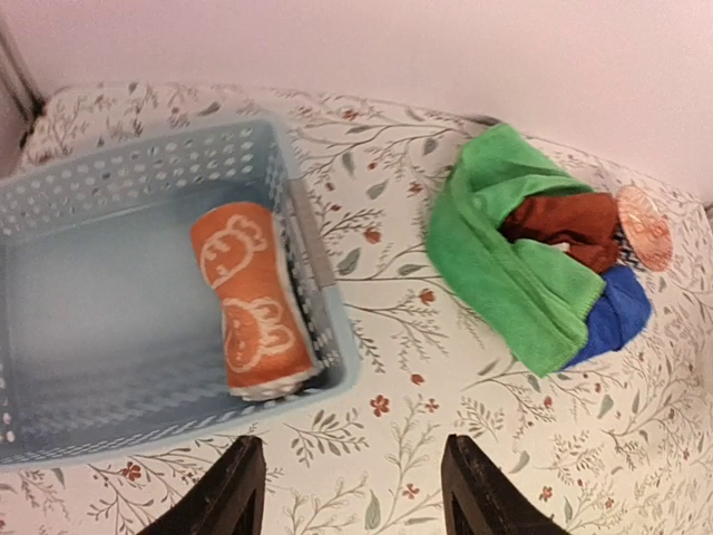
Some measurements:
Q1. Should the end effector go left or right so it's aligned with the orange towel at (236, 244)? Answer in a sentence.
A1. Relative to my fingers, the orange towel at (236, 244) is on my left.

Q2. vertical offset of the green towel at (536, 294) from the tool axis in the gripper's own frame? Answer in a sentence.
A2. The TCP, moving up or down in the gripper's own frame to center on the green towel at (536, 294), needs to go 2.2 in down.

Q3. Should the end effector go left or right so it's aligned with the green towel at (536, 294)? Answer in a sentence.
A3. Relative to my fingers, the green towel at (536, 294) is on my right.

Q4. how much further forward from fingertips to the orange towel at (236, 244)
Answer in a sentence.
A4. The axial distance from the jaws to the orange towel at (236, 244) is 6.7 in.

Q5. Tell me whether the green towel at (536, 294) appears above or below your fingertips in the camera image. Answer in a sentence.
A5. In the camera image, the green towel at (536, 294) is above the fingertips.

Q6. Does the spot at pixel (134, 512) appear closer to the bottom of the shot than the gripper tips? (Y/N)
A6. Y.

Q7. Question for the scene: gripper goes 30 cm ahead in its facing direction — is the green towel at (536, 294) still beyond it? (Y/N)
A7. N

